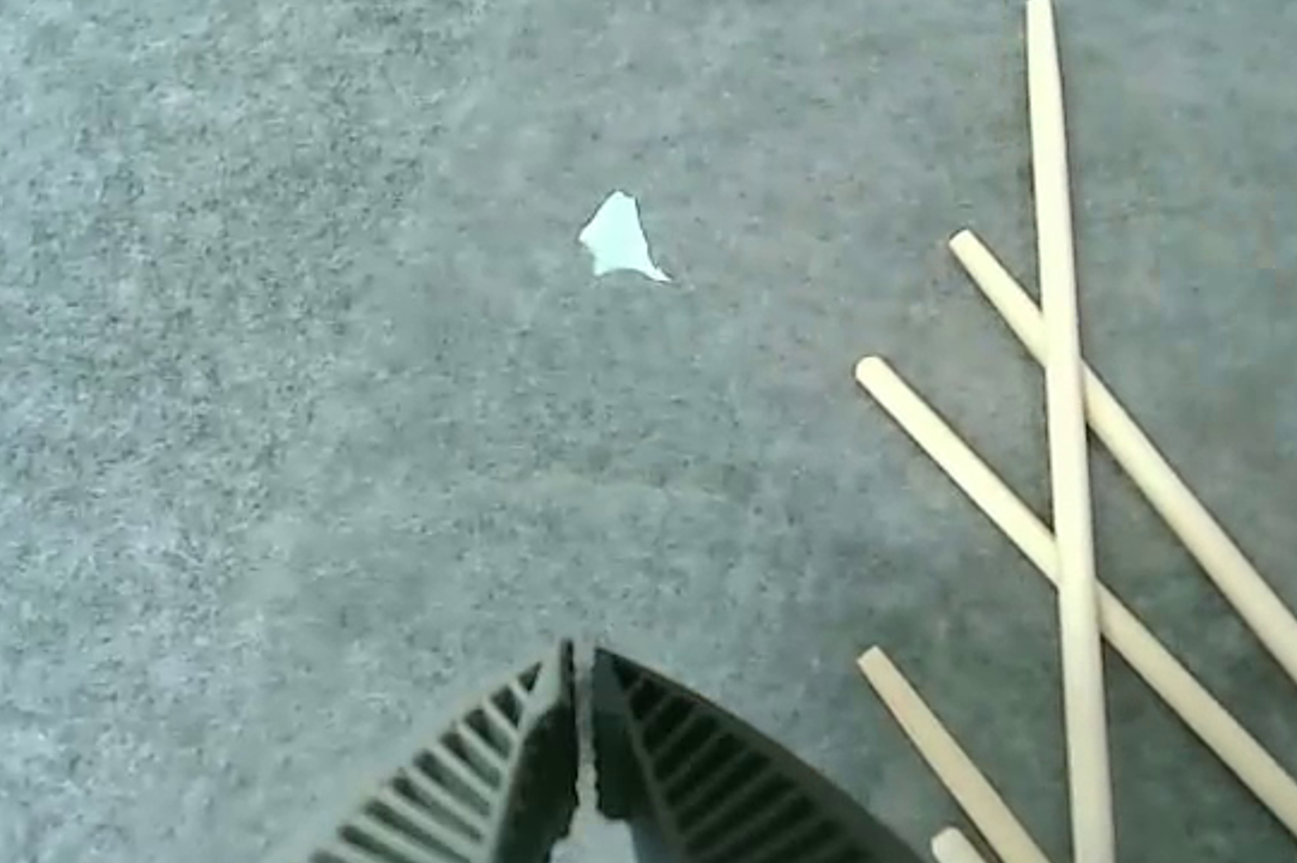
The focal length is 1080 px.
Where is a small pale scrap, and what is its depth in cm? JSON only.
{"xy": [617, 238], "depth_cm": 19.5}
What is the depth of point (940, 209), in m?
0.187
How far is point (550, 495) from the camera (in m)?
0.185
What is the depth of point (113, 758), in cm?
18.5
